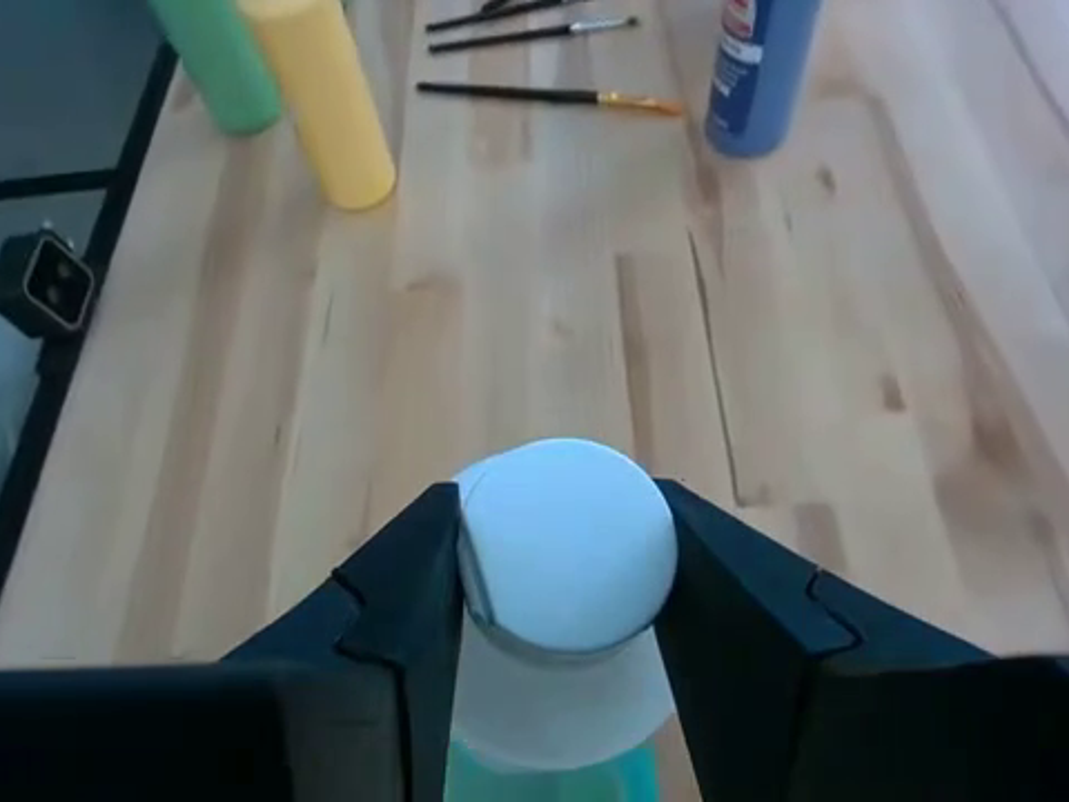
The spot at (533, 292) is 0cm above the table.
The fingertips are 22cm off the table.
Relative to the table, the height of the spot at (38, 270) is 4cm.
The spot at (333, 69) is 10cm above the table.
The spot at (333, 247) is 0cm above the table.
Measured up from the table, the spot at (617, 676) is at 21cm.
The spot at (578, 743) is 20cm above the table.
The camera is 33cm above the table.
